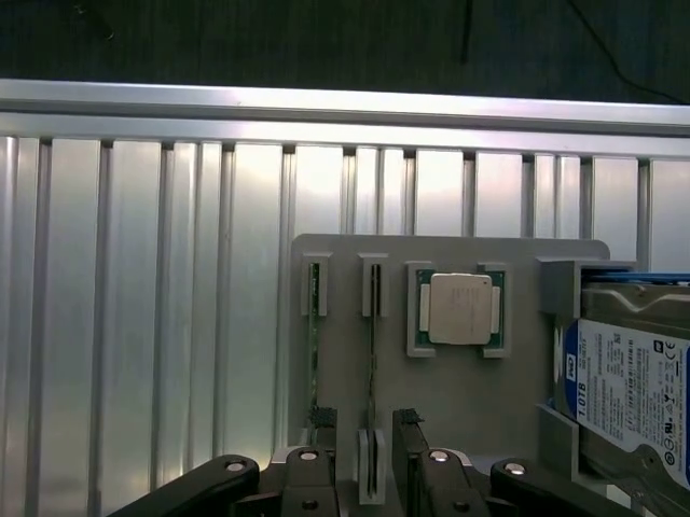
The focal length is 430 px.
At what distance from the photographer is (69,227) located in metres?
0.27

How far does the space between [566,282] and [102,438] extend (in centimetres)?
30.5

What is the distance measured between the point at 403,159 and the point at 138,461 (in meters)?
0.26

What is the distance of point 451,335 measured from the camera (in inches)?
10.16

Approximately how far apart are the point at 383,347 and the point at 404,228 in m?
0.08

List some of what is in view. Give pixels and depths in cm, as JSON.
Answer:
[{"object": "slatted metal table", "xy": [162, 323], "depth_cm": 27.6}, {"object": "upright hard drive", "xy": [630, 388], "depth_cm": 19.9}, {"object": "square silver processor", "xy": [460, 307], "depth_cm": 25.8}]

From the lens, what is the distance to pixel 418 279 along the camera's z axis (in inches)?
10.29

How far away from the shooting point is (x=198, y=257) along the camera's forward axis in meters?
0.28

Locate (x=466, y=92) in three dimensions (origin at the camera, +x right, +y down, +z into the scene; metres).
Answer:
(0.334, -0.469, 1.153)

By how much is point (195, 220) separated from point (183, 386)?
10.9 cm

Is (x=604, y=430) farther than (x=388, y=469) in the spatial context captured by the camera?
No

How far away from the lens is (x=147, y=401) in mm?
273

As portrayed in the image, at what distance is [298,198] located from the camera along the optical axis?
0.28 meters

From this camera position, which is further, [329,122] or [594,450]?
[329,122]

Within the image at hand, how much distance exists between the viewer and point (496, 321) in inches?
10.24

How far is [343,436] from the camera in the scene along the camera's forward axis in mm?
266

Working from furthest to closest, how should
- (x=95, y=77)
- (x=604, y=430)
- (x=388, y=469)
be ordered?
(x=95, y=77), (x=388, y=469), (x=604, y=430)

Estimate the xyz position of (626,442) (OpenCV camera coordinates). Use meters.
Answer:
(0.135, 0.085, 0.200)
